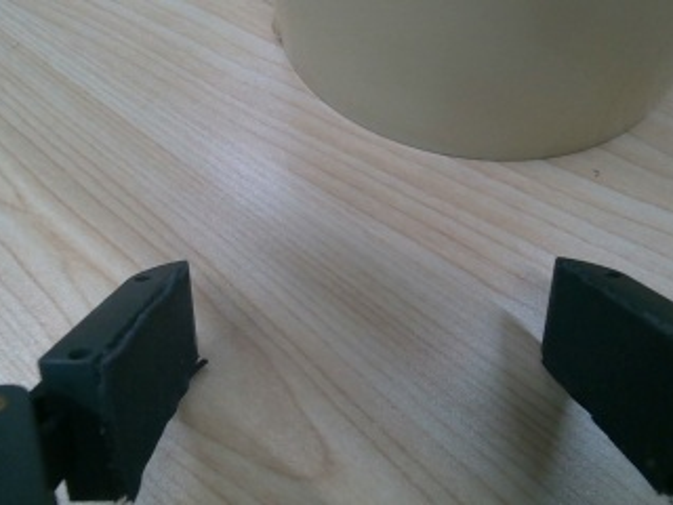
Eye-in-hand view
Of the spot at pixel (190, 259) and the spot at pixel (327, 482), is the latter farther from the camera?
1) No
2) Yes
1
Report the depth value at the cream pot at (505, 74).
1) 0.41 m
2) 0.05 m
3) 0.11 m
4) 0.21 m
3
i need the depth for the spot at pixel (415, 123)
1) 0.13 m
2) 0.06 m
1
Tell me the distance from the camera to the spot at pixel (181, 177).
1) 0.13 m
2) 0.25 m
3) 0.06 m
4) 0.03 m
1
